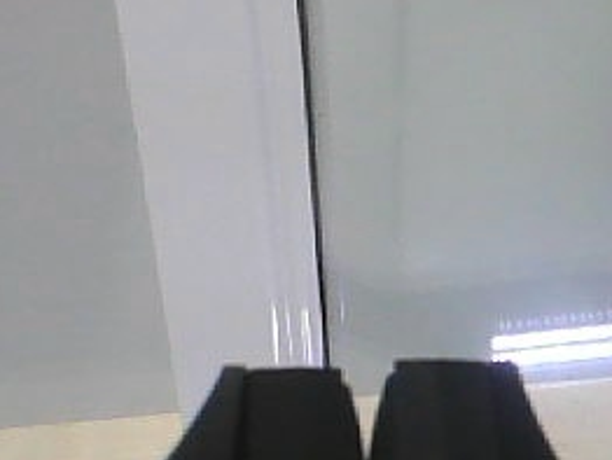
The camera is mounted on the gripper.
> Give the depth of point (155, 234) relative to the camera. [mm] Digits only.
590
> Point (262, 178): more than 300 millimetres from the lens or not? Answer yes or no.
yes
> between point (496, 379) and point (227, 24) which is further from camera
point (227, 24)
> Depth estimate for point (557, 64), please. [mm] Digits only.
562
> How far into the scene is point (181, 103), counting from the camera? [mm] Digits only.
541
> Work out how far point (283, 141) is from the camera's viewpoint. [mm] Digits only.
545
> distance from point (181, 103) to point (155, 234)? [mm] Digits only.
81
